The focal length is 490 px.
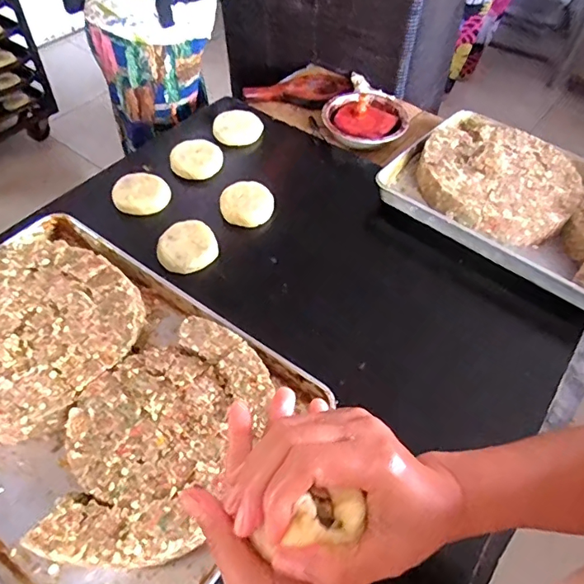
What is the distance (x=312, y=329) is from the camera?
76.8 centimetres

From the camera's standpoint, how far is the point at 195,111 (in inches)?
50.36

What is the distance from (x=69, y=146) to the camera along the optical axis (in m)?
2.227

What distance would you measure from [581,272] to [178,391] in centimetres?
68.6

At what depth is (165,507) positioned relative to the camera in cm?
54.9

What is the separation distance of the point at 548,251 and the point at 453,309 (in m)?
0.205

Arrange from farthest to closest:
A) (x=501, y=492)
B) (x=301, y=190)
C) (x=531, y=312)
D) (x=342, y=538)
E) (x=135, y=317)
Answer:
(x=301, y=190)
(x=531, y=312)
(x=135, y=317)
(x=501, y=492)
(x=342, y=538)

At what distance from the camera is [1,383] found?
25.06 inches

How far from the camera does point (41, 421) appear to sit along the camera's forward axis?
622 millimetres

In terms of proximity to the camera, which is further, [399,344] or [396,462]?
[399,344]

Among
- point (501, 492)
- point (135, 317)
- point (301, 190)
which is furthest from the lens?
point (301, 190)

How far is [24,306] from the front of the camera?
0.717 m

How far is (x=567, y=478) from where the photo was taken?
310 millimetres

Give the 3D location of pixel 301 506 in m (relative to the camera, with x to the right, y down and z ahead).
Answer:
(0.005, 0.110, 0.248)

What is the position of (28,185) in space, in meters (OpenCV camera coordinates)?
(-1.151, -0.466, 2.119)

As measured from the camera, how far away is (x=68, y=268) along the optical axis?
2.495 feet

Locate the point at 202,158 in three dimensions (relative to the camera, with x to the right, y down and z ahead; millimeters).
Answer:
(-181, -270, 982)

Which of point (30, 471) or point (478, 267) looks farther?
point (478, 267)

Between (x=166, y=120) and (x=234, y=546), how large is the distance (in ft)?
3.679

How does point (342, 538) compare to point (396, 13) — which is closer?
point (342, 538)

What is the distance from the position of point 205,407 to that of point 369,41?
1.003 m

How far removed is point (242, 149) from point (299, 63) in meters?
0.470
